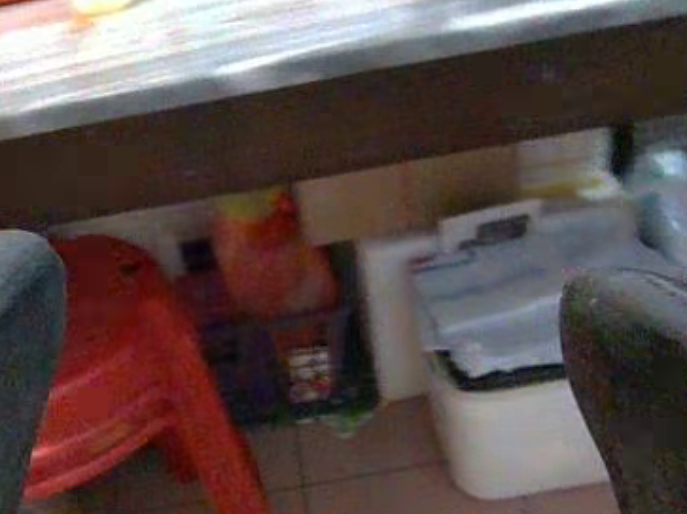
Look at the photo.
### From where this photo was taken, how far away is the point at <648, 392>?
8.4 cm

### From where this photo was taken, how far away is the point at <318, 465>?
111.1 cm

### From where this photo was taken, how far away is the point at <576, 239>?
104.4 cm

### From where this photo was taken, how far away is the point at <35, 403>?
8.8 cm

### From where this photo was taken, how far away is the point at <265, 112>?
48.4 cm

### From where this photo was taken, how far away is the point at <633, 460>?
8.8 cm

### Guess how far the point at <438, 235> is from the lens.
104.5 cm

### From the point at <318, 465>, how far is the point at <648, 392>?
106.7 cm

